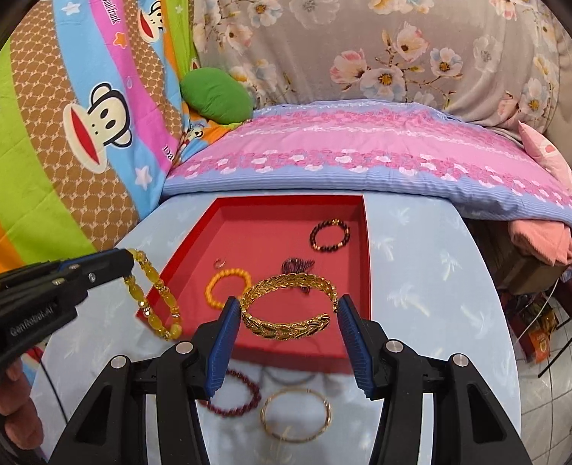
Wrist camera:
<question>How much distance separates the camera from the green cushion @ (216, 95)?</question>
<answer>79.2 centimetres</answer>
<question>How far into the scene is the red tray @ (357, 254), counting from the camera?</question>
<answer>29.9 centimetres</answer>
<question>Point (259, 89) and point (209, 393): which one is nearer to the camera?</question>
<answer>point (209, 393)</answer>
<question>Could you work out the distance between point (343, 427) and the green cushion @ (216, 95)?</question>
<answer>101.7 centimetres</answer>
